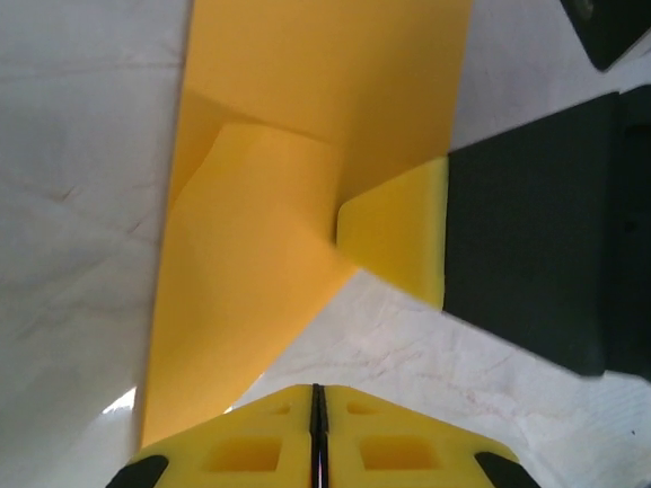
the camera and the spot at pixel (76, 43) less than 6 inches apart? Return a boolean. true
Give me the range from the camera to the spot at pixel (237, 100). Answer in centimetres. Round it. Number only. 11
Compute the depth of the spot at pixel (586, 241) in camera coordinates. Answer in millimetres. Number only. 88
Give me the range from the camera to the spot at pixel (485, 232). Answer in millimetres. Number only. 95
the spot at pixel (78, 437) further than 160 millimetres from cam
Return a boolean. false
